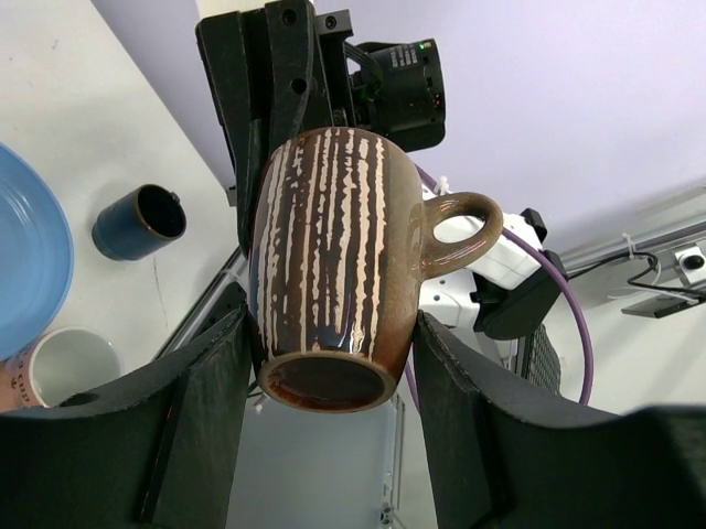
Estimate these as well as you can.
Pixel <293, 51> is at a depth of 19 centimetres.
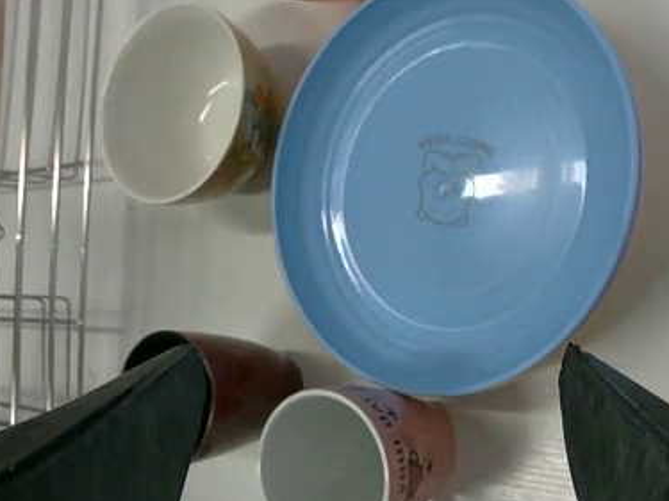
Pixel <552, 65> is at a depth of 30 centimetres.
